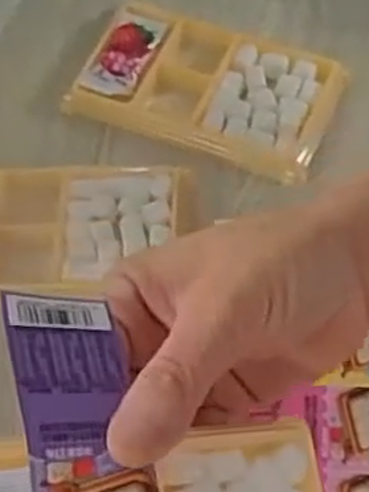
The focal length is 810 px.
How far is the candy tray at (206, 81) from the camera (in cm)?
42.6
